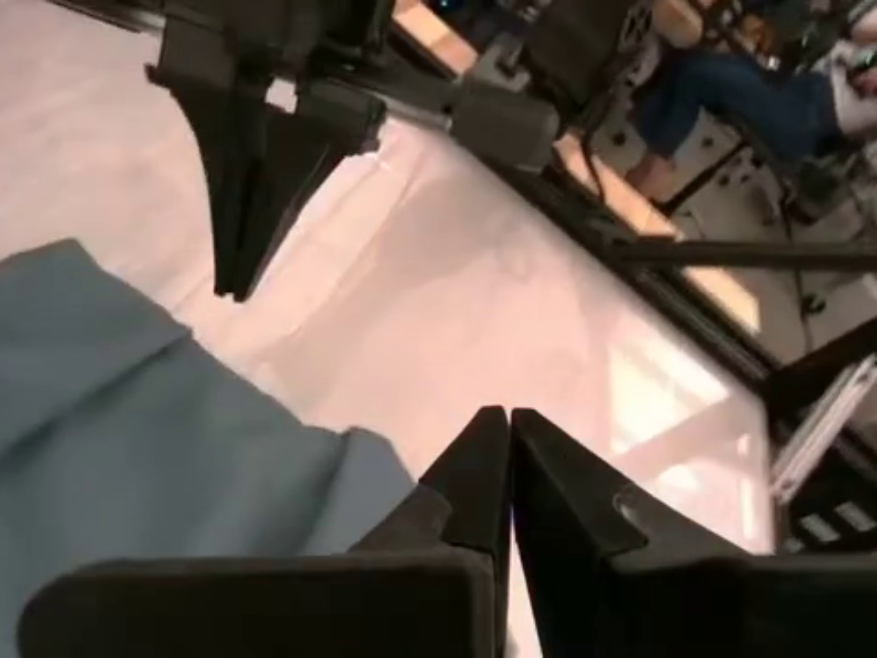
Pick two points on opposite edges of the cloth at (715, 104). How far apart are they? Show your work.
True span ≈ 69.9 cm
Opposite edges: (637, 102), (832, 108)
Span in pixels = √((832 − 637)² + (108 − 102)²) = 195 px
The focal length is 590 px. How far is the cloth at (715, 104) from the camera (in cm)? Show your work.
Depth = focal length × true span / span in pixels = 590 × 69.9 / 195 = 211.5 cm
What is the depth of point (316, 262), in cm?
37.1
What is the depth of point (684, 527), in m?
0.063
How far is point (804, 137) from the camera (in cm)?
209.4
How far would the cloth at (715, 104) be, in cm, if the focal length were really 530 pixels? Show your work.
Depth = focal length × true span / span in pixels = 530 × 69.9 / 195 = 190.0 cm
